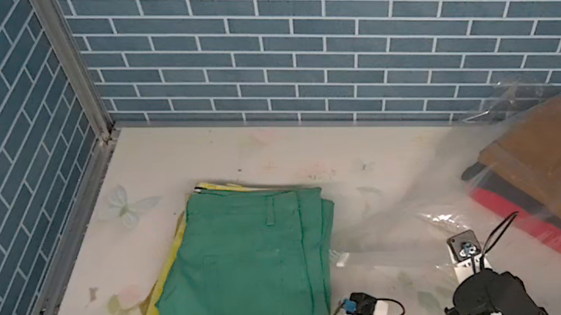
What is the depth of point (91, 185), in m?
1.19
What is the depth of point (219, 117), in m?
1.26
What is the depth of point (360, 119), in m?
1.26
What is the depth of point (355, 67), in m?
1.16
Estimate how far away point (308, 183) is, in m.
1.13
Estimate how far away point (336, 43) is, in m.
1.11
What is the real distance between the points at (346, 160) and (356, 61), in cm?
20.2
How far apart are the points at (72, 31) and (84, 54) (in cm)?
5.5
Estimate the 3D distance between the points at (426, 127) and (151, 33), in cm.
59.7
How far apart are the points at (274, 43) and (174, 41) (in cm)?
19.6
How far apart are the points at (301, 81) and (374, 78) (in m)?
0.15
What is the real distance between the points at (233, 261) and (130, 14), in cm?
51.2
